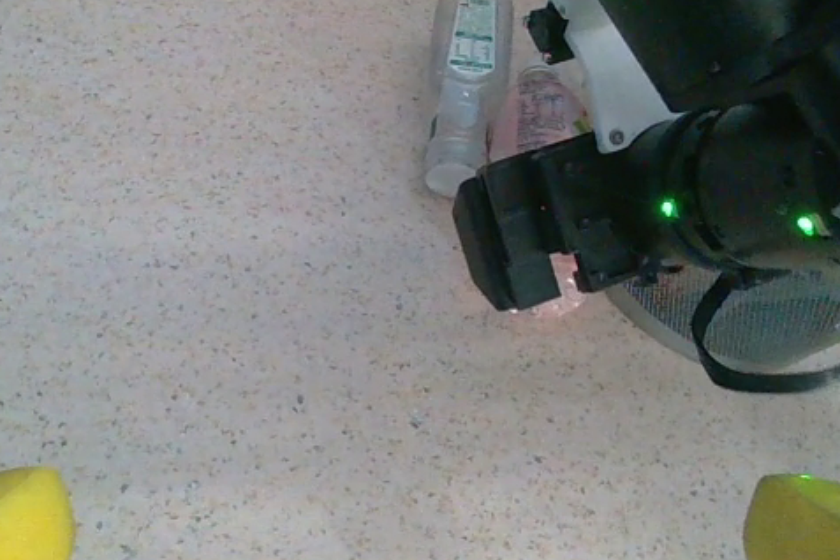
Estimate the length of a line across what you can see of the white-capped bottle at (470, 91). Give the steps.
Actual size ≈ 5.0 cm
Edge pixels: (431, 88), (503, 95)
Size in the image = √((503 − 431)² + (95 − 88)²) = 72 px
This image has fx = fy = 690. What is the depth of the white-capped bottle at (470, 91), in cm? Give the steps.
Distance from the camera = focal length × actual size / size in the image = 690 × 5.0 / 72 = 47.9 cm
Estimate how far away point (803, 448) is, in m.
0.433
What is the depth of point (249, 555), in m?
0.317
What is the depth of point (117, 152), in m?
0.424
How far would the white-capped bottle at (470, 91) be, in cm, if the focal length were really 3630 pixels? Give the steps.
Distance from the camera = focal length × actual size / size in the image = 3630 × 5.0 / 72 = 252.1 cm
